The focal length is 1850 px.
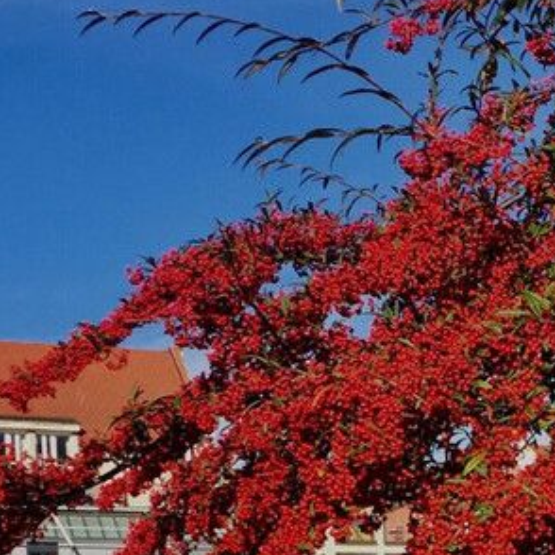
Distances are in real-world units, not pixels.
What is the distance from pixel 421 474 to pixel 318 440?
1.63ft

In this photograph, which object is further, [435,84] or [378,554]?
[378,554]

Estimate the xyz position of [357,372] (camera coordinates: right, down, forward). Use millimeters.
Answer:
(314, 372, 7225)

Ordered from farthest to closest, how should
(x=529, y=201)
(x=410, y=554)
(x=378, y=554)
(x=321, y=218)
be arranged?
1. (x=378, y=554)
2. (x=321, y=218)
3. (x=529, y=201)
4. (x=410, y=554)

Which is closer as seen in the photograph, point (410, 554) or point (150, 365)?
point (410, 554)

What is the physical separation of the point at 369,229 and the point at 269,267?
58 cm

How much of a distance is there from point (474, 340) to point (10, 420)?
46.4 meters

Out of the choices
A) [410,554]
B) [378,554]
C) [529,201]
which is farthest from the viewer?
[378,554]

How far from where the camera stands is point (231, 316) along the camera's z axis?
9.54m

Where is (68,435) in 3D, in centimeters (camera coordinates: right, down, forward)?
(-597, 451, 5283)

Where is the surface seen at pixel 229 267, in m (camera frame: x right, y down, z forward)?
(-0.25, -0.05, 9.59)

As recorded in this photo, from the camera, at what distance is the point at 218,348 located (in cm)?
942

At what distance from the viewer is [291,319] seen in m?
9.20

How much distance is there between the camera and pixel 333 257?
31.8ft

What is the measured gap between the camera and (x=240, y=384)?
8907 millimetres

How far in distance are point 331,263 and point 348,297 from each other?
0.77m

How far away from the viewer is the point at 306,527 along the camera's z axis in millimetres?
7322

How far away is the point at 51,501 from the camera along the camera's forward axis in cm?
931

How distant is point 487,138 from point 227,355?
6.27 feet

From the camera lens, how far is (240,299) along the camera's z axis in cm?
952

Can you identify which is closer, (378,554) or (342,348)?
(342,348)

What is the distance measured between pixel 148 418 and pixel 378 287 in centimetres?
155

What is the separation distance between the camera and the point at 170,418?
363 inches
